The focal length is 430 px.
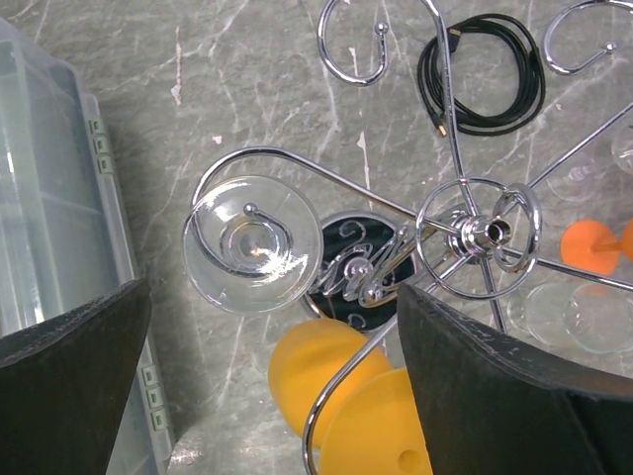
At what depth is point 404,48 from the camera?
558 mm

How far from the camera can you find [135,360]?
5.21 inches

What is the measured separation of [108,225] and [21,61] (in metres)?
0.15

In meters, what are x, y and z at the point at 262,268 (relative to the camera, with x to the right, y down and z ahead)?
(-0.022, 0.012, 0.170)

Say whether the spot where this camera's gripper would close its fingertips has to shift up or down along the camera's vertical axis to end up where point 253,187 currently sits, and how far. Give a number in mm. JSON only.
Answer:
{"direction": "up", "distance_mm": 38}

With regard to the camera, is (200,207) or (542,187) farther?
(542,187)

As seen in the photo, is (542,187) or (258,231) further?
(542,187)

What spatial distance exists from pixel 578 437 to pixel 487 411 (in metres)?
0.03

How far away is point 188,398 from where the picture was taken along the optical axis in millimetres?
479

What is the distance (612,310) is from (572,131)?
0.23 meters

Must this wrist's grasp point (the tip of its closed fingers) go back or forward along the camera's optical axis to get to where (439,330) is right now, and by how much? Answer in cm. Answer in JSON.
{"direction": "back", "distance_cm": 4.1}

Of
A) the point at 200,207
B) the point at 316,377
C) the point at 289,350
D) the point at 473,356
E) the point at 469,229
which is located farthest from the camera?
the point at 289,350

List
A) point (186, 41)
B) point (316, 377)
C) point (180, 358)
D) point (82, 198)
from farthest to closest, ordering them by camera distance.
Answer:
point (186, 41), point (180, 358), point (82, 198), point (316, 377)

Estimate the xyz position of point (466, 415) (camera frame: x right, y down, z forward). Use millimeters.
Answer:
(32, 38, 93)

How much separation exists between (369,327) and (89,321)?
1.354 feet

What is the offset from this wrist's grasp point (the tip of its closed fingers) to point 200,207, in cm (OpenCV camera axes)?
(-3.1, -3.0, 1.9)

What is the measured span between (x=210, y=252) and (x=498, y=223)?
11.8 centimetres

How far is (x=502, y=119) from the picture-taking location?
1.805ft

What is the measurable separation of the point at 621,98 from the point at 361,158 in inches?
14.00

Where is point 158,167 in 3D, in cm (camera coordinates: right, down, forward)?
(-19.2, -8.5, 50.8)

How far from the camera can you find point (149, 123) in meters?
0.51

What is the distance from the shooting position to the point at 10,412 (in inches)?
2.82

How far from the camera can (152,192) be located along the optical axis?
19.83 inches

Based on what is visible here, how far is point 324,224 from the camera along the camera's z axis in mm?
502

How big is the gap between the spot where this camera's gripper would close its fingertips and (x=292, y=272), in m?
0.02

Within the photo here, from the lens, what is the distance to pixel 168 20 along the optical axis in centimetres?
53.2

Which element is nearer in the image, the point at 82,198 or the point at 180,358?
the point at 82,198
